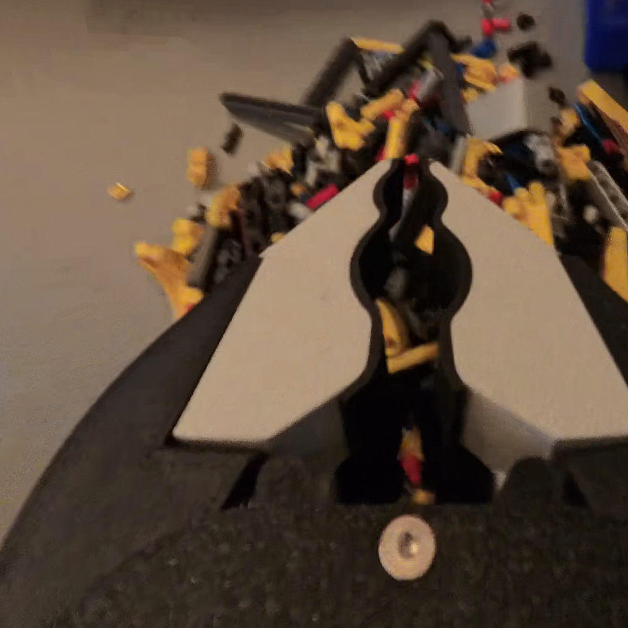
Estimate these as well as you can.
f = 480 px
**Question:** the depth at the surface at (85,406) (centimeters)? A rough figure will do. Reply in plain English.
**Answer:** The surface at (85,406) is at a depth of 25 cm.

**Question:** depth from camera for the surface at (491,445)
[centimeters] A rough figure will do. Reply in plain English.
**Answer:** The surface at (491,445) is at a depth of 7 cm.

**Question:** Which is the closer of the two, the surface at (117,199) or the surface at (362,488)? Reply in plain English.
**Answer:** Of the surface at (117,199) and the surface at (362,488), the shallower in depth is the surface at (362,488).

**Question:** Need depth of the surface at (489,340) from the camera. [centimeters] A rough figure will do. Reply in plain English.
**Answer:** From where the picture was taken, the surface at (489,340) is about 8 cm away.

**Question:** Find the depth of the surface at (160,545). [centimeters] A rough figure will do. Reply in plain English.
**Answer:** The range from the camera to the surface at (160,545) is 6 cm.

